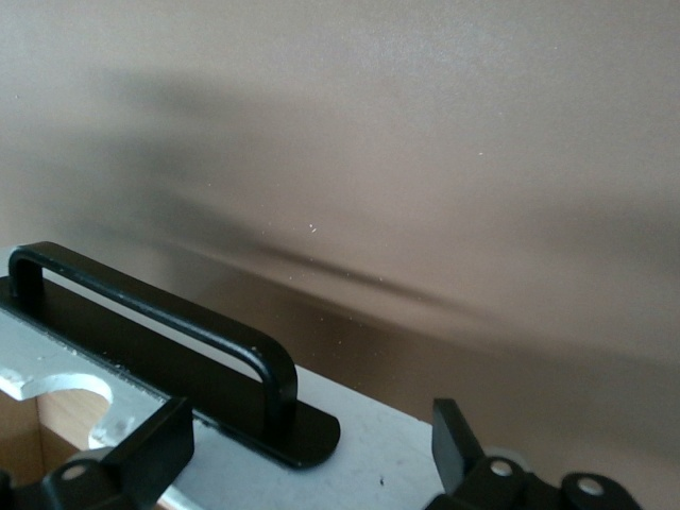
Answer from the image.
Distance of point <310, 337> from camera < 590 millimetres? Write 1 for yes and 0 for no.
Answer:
1
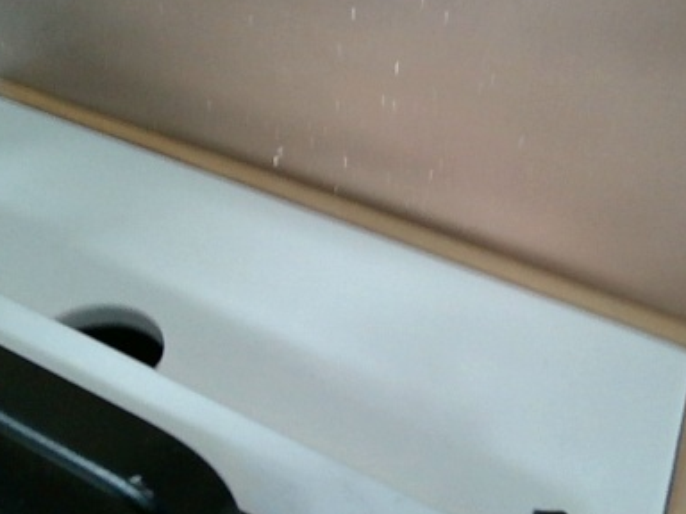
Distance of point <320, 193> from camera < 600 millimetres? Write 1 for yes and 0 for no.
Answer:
1
